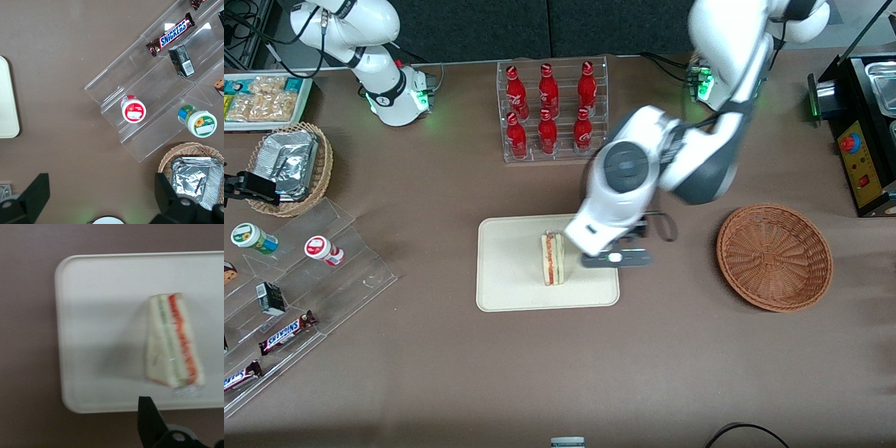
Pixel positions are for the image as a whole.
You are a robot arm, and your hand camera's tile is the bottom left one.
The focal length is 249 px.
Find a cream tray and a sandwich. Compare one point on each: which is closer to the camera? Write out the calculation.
Cream tray: pixel (96, 324), depth ≈ 39.8 cm
Sandwich: pixel (173, 345), depth ≈ 33.3 cm
Compare the depths: 33.3 < 39.8
Answer: sandwich
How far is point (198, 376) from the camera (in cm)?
30.6
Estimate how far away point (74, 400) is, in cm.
42.7
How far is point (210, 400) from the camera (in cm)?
43.0
